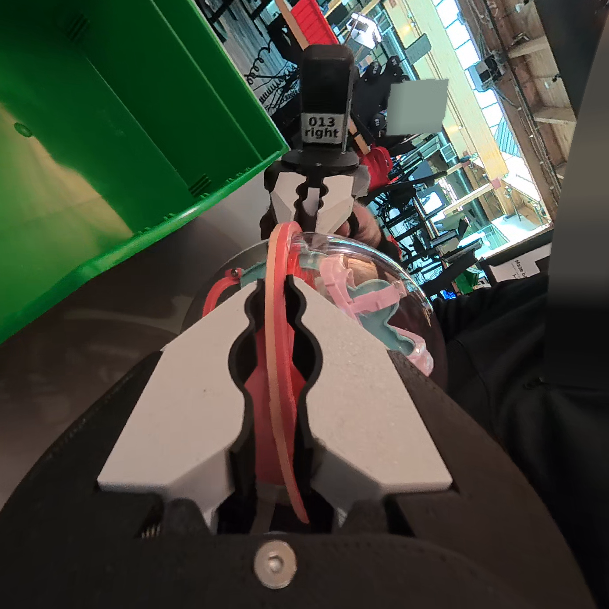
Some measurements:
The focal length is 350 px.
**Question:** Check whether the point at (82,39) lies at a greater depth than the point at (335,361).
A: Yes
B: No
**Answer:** A

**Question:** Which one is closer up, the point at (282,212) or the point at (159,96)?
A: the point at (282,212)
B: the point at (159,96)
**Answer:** A

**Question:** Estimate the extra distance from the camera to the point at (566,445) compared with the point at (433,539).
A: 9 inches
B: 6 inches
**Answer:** A

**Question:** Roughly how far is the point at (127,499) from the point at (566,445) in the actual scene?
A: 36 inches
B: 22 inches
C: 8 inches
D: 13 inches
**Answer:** D

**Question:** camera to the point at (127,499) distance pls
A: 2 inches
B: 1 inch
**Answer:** A

